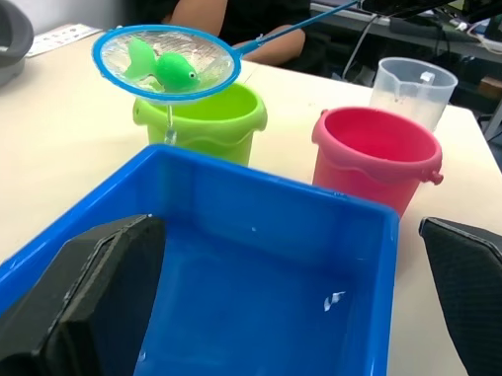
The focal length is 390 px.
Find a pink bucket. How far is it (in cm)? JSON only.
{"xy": [361, 138], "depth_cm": 38.0}
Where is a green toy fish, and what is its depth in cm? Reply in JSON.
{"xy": [170, 69], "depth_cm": 24.7}
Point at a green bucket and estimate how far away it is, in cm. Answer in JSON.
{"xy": [216, 125], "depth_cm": 29.4}
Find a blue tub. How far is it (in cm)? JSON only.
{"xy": [240, 339], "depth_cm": 23.5}
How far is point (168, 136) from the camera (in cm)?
29.7
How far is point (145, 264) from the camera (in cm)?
8.1
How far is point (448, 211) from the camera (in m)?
0.412
